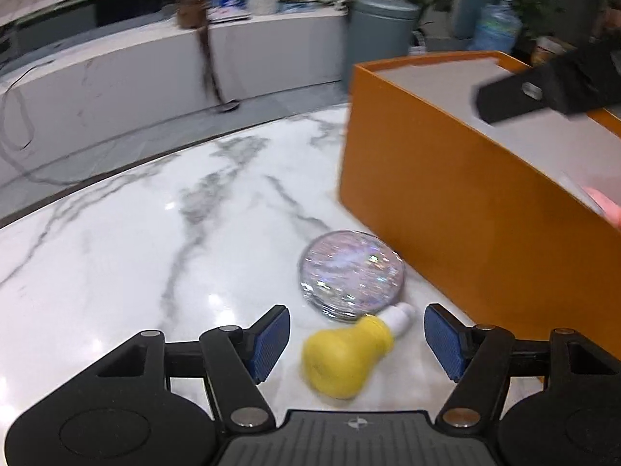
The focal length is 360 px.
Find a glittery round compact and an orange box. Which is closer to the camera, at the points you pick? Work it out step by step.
Glittery round compact: pixel (351, 275), depth ≈ 23.4 cm
Orange box: pixel (520, 255), depth ≈ 18.4 cm
Depths: 18.4 < 23.4
Closer to the camera: orange box
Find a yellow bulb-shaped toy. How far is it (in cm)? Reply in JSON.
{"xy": [337, 358], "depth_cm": 16.7}
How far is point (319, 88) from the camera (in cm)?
140.5
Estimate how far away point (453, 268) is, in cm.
22.8
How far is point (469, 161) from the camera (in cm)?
18.7
